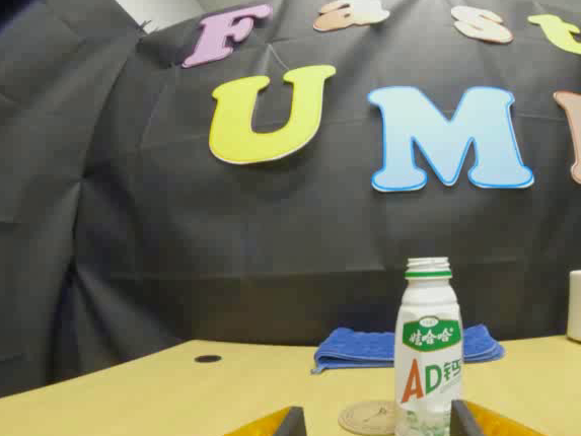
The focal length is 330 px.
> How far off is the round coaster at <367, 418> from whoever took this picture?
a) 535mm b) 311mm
b)
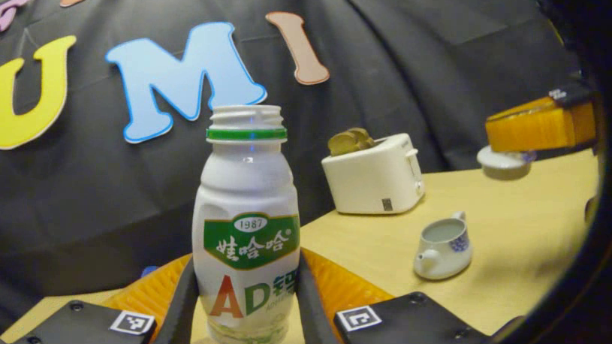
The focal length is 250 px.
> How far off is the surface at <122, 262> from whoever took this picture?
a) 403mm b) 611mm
a)
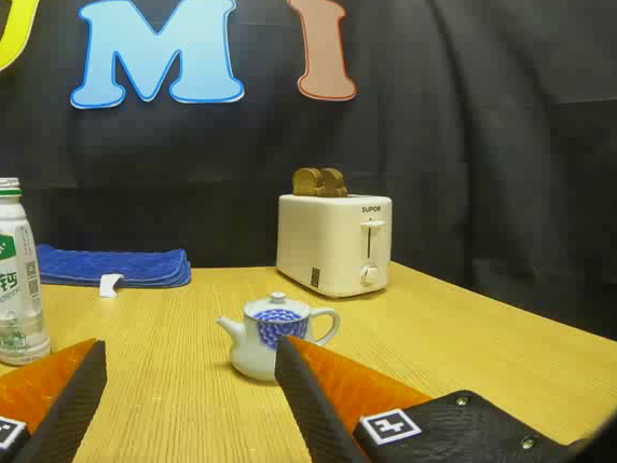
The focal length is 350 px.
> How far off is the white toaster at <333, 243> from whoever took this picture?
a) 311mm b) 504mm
b)
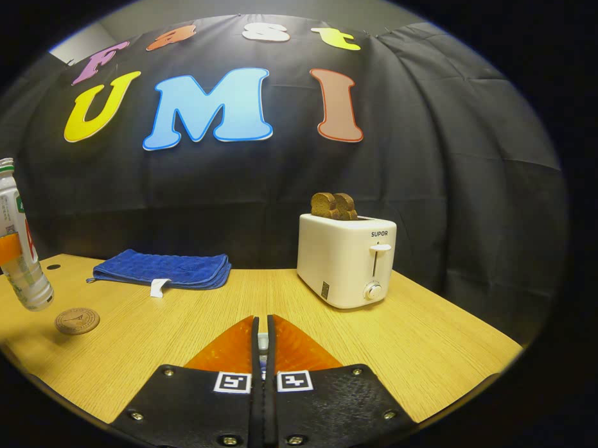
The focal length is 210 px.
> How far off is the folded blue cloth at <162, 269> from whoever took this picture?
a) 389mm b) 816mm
a)
